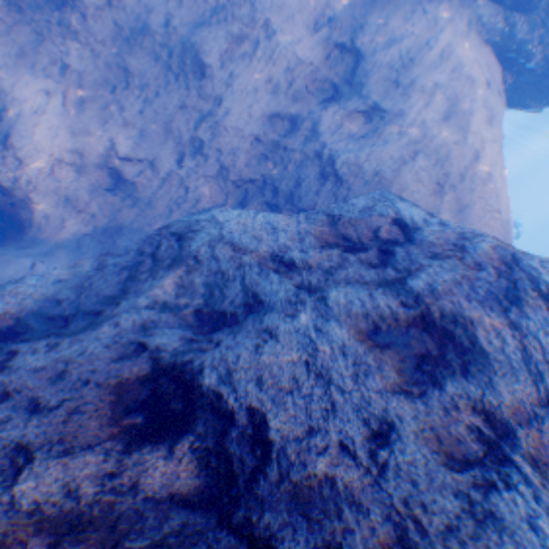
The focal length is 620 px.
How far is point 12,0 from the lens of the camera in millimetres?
8595

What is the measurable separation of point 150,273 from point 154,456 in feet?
7.45

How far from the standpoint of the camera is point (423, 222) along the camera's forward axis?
6477mm

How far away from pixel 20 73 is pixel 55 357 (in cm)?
572

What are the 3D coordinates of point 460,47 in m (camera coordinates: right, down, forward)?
(2.99, -3.67, 9.47)

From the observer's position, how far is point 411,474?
3.63 m

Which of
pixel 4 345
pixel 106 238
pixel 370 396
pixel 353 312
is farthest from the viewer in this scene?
pixel 106 238

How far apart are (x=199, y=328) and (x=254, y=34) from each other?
5977mm

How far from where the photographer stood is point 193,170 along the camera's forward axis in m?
9.24

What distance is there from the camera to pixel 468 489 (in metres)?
3.51

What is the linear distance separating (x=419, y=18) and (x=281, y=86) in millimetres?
2575

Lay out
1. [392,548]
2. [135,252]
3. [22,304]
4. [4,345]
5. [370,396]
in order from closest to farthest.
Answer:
[392,548] < [370,396] < [4,345] < [22,304] < [135,252]

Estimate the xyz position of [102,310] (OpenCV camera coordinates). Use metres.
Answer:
(-1.52, 0.27, 5.68)

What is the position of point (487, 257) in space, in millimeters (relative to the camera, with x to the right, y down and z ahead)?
(1884, -177, 5457)

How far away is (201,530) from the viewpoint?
362 centimetres

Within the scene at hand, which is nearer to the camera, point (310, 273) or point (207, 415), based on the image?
point (207, 415)

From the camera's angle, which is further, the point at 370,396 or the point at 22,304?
the point at 22,304

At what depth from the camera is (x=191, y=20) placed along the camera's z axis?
9.25 meters

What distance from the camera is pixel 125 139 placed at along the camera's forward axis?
9.23m

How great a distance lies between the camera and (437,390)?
165 inches

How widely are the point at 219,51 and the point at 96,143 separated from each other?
2.31 metres

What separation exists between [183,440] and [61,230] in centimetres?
562

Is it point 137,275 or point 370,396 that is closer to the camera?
point 370,396
